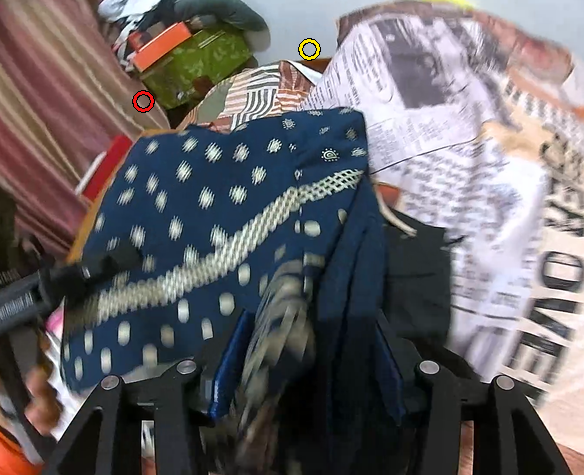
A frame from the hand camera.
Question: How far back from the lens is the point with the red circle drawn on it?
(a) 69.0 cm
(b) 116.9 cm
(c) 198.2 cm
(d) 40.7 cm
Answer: (b)

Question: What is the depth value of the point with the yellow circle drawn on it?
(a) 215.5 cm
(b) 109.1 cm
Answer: (b)

